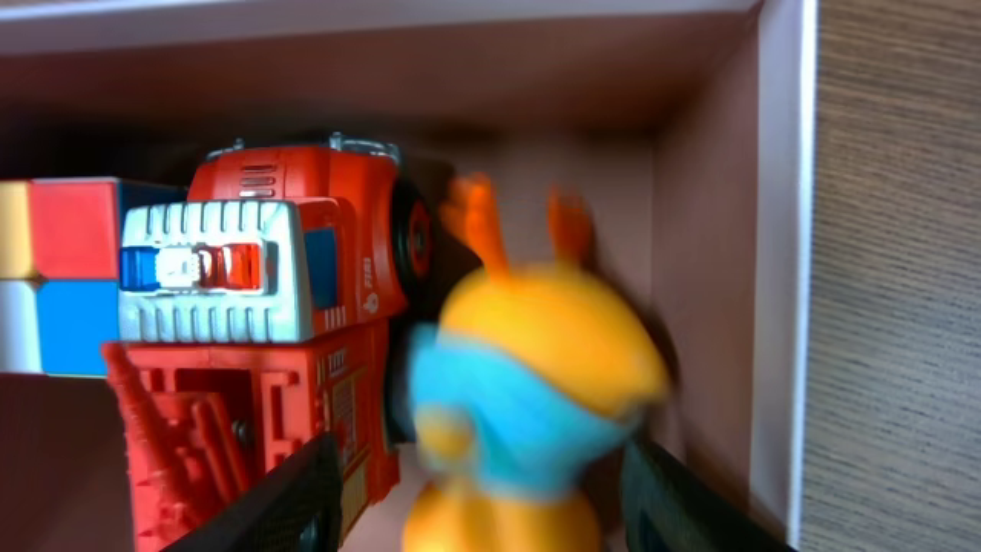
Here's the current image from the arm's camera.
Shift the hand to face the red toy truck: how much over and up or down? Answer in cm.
Shift 4.3 centimetres left and 3.0 centimetres up.
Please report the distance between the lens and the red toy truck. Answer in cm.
10.1 centimetres, roughly.
